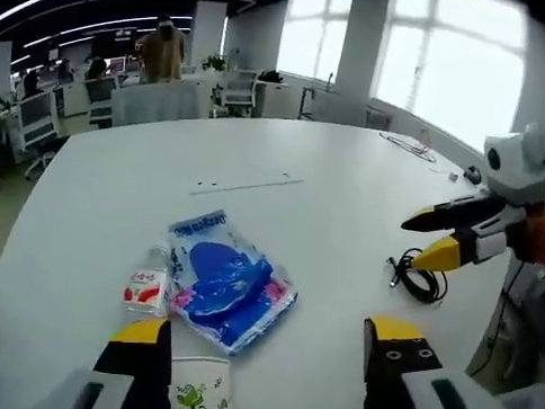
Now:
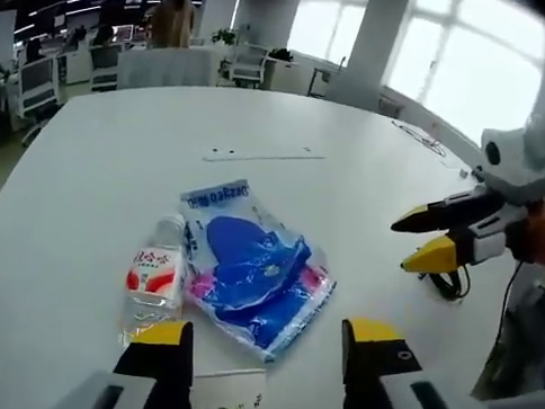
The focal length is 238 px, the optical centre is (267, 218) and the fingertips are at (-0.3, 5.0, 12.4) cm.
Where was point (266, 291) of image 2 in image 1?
[232, 300]
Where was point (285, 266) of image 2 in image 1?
[250, 281]
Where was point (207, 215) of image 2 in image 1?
[190, 242]
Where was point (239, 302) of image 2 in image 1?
[208, 309]
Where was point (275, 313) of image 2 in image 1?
[241, 318]
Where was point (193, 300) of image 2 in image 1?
[175, 309]
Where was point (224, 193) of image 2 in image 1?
[204, 222]
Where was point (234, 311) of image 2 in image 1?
[204, 315]
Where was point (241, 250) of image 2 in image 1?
[216, 269]
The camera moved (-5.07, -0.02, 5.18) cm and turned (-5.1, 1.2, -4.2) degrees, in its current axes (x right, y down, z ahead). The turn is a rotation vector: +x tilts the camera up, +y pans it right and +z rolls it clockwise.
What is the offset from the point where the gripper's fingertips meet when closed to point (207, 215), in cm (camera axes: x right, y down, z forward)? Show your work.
Match in image 1: (190, 242)
Lens distortion: too large to triangulate
Depth by eye ≈ 31.0 cm
Right of the camera ≈ -8.0 cm
Down from the camera ≈ -0.4 cm
From the fingertips = (right, down, depth) - fingertips = (-8.0, -0.4, 31.0) - (-0.3, 5.0, 12.4) = (-7.7, -5.4, 18.6) cm
Between the fingers? no
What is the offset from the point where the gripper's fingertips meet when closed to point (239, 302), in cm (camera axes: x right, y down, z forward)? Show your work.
Match in image 1: (208, 309)
Lens distortion: too large to triangulate
Depth by eye ≈ 19.9 cm
Right of the camera ≈ -2.5 cm
Down from the camera ≈ 7.4 cm
From the fingertips = (right, down, depth) - fingertips = (-2.5, 7.4, 19.9) - (-0.3, 5.0, 12.4) = (-2.2, 2.4, 7.5) cm
Between the fingers? no
